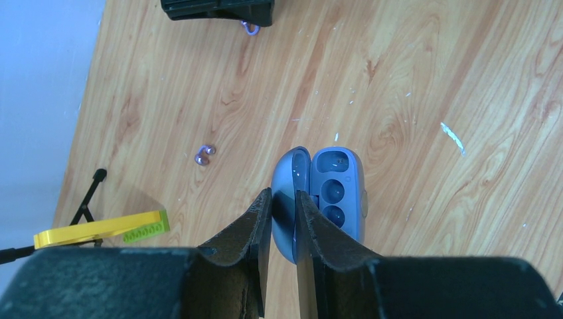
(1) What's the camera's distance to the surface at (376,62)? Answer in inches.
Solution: 11.1 inches
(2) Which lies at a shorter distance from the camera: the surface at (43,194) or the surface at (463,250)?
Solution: the surface at (463,250)
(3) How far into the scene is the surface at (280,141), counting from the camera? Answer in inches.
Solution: 13.0 inches
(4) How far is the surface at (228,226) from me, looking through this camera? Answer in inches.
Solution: 3.7 inches
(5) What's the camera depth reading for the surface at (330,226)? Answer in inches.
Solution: 3.8 inches
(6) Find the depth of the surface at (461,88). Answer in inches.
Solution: 9.7 inches
